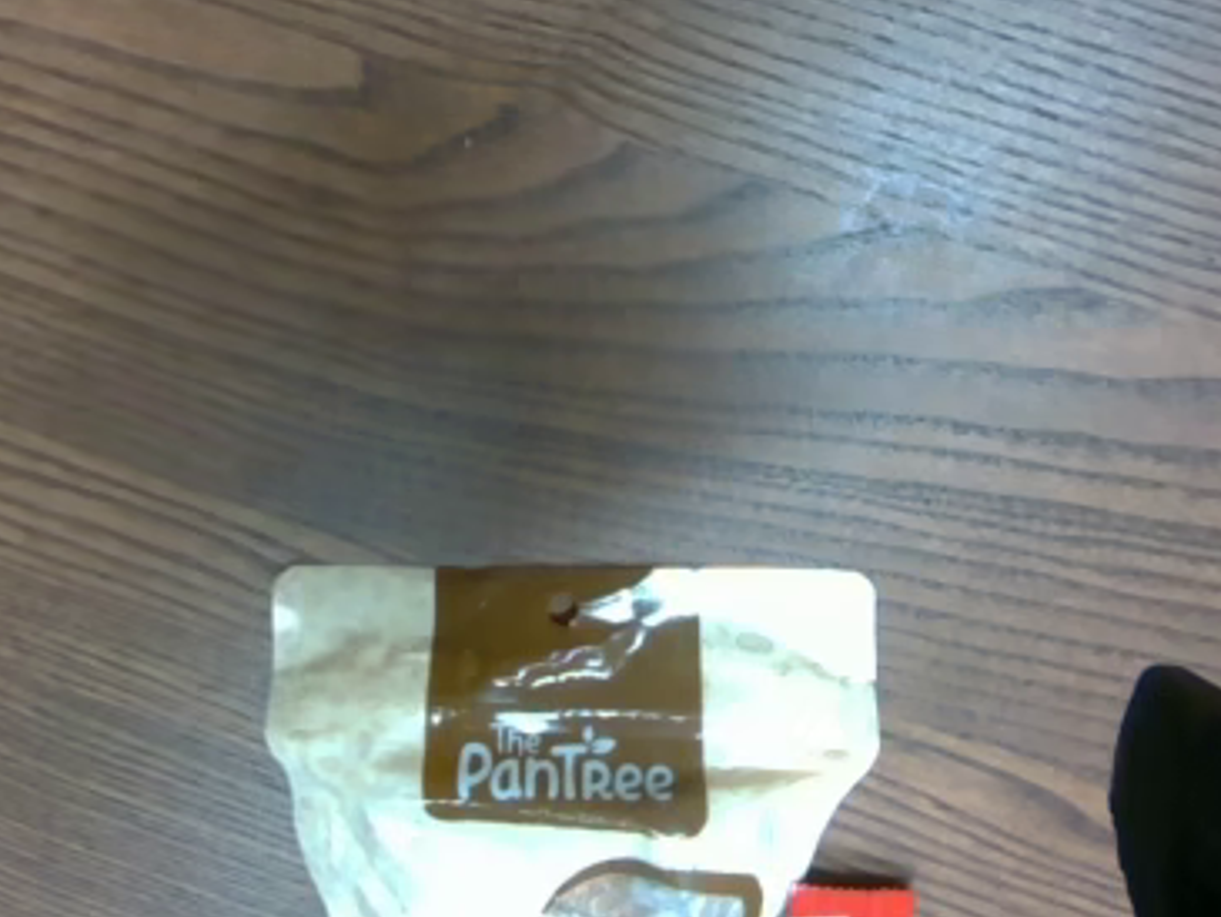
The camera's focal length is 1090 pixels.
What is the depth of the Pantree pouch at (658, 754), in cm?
28.0
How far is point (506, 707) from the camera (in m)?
0.273
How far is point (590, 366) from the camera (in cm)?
27.6
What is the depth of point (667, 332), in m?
0.273
